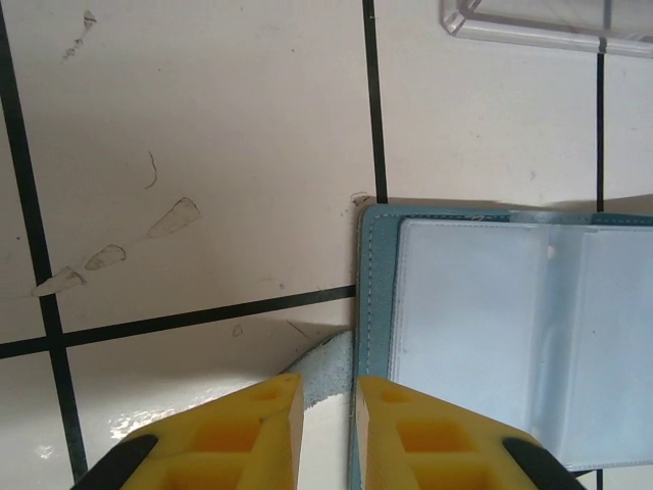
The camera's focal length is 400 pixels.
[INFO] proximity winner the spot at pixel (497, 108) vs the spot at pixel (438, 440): The spot at pixel (438, 440).
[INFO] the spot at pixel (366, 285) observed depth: 13 cm.
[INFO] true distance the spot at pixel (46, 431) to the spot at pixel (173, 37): 11 cm.
